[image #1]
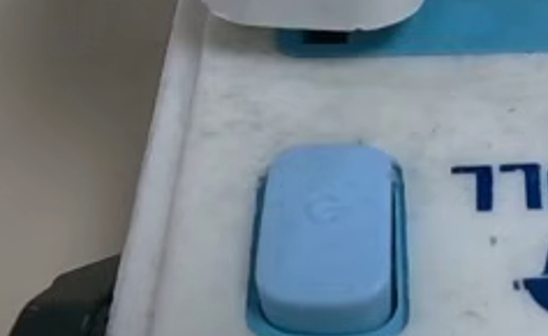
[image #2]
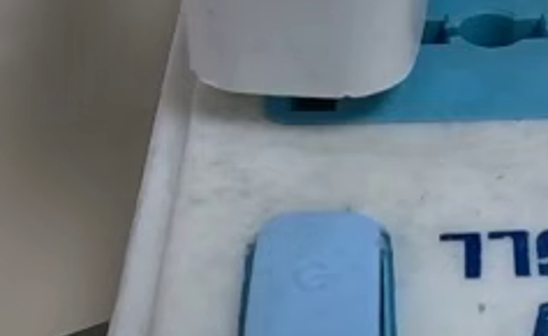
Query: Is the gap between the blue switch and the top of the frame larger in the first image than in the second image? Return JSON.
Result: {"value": "no"}
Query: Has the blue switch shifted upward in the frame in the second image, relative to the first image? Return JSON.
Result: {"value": "no"}
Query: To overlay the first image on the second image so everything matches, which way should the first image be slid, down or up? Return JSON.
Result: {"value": "down"}
